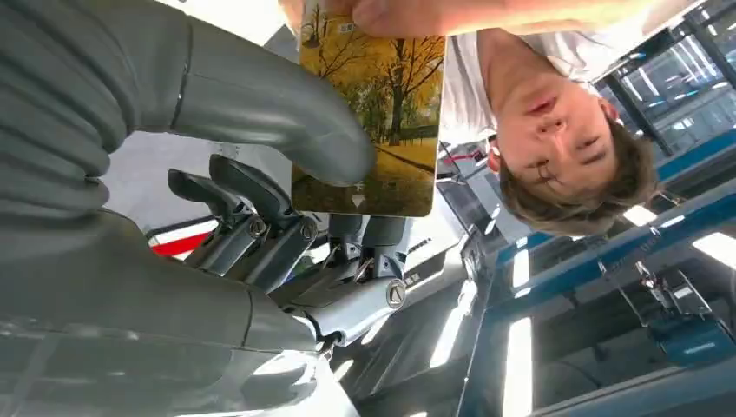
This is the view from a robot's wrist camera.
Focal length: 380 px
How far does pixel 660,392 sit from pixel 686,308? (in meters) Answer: approximately 0.453 m
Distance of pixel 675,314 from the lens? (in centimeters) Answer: approximately 172.4 cm
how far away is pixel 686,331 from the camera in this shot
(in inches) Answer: approximately 64.8 in
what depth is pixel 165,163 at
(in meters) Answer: approximately 2.320 m
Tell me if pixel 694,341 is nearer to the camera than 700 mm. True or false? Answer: false
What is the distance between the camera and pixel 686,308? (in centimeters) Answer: approximately 168.1 cm
